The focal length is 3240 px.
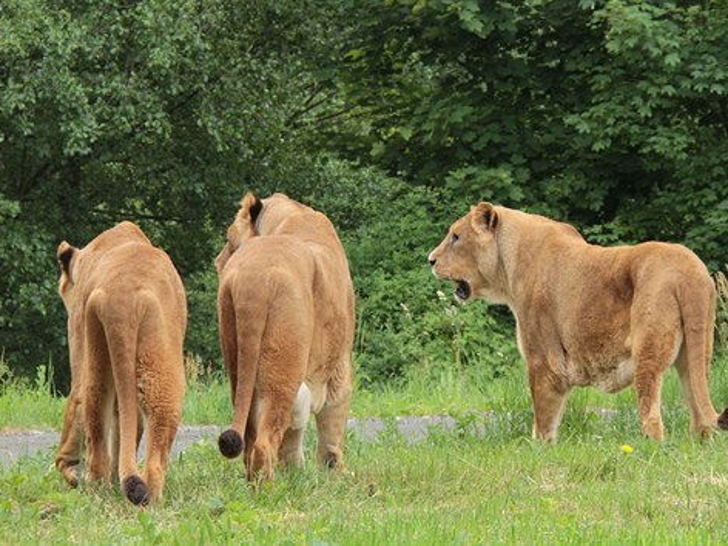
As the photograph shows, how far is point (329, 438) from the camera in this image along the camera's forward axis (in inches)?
658

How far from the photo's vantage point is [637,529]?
1348 centimetres

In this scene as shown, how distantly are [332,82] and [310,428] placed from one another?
85.0ft

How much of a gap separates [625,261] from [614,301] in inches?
10.1

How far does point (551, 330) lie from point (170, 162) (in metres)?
27.9

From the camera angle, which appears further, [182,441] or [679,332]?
[182,441]

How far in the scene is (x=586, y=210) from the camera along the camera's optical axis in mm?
43446

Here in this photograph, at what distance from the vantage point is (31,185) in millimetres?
48198

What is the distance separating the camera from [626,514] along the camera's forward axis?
1486cm

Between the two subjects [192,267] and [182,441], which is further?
[192,267]

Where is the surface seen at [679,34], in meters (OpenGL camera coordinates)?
(3.97, 3.00, -40.72)

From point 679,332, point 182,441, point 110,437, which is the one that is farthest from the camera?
point 182,441

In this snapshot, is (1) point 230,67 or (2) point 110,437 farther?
(1) point 230,67

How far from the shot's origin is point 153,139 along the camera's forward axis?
4759 cm

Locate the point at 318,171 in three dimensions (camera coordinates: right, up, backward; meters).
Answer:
(-0.69, 1.53, -49.13)

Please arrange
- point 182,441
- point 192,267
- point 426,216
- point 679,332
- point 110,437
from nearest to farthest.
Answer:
point 110,437 < point 679,332 < point 182,441 < point 426,216 < point 192,267

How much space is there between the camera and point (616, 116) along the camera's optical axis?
40.4 meters

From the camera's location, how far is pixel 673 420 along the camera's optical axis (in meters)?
21.6

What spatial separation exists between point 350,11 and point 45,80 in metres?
6.31

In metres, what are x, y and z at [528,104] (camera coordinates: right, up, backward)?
(2.27, 2.33, -44.64)

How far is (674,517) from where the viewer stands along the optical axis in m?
14.4

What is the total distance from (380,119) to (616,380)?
26.8 m

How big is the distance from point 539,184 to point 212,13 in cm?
554
